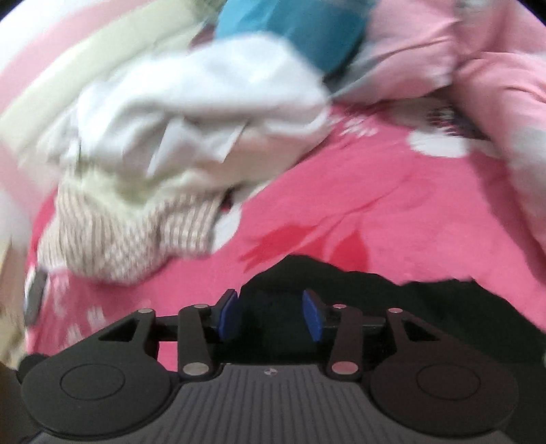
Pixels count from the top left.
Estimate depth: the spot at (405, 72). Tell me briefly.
The spot at (405, 72) is at a depth of 22.9 centimetres.

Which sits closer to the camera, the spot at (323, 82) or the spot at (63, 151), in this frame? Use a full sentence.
Of the two, the spot at (323, 82) and the spot at (63, 151), the one nearest the camera is the spot at (63, 151).

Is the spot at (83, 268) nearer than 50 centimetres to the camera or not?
Yes.

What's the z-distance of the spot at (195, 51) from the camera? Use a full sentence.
The estimated depth of the spot at (195, 51) from the camera is 25.6 centimetres.

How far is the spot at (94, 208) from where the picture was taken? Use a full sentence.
From where the picture was taken, the spot at (94, 208) is about 27.9 centimetres away.

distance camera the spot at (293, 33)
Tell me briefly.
The depth of the spot at (293, 33) is 26.8 centimetres.

